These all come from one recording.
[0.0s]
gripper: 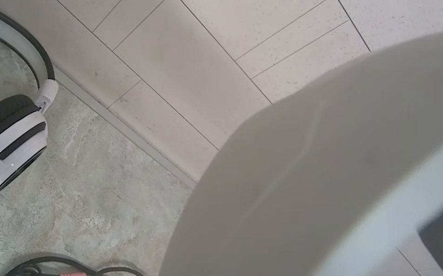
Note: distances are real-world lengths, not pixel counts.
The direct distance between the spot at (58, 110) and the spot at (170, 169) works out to 21.9 cm.
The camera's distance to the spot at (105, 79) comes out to 45.8 cm.
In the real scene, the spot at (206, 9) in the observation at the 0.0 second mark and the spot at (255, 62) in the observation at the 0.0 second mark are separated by 10.0 cm, point to point.
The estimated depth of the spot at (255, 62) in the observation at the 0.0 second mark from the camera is 44.1 cm.
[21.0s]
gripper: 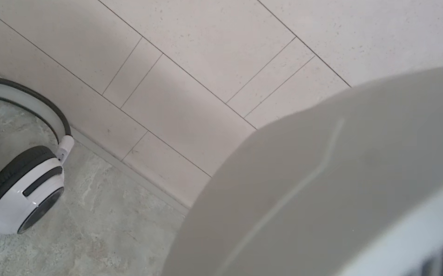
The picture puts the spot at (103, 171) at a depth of 48.9 cm.
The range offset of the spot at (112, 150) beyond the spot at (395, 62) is 8.6 cm.
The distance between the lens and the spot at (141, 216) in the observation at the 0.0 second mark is 44.8 cm.
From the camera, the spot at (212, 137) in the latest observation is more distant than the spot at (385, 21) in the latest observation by 10.5 cm.
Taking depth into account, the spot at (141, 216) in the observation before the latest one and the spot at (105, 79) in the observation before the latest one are 20.3 cm apart.
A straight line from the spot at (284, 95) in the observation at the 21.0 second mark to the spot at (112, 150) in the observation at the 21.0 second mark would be 30.8 cm long.
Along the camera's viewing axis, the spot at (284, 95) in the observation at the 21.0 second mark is 49.1 cm out.
